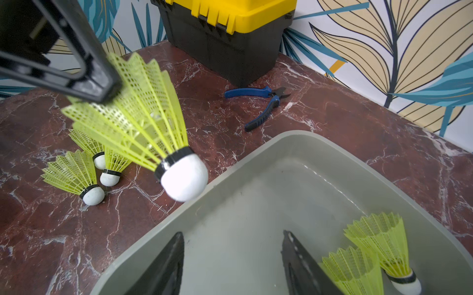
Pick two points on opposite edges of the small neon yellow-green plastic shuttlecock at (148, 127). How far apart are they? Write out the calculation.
Actual size ≈ 4.9 cm
Endpoints: (127, 157), (175, 90)
Size in the image = √((175 - 127)² + (157 - 90)²) = 82 px
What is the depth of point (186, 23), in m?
0.410
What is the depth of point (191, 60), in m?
0.487
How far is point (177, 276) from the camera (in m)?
0.083
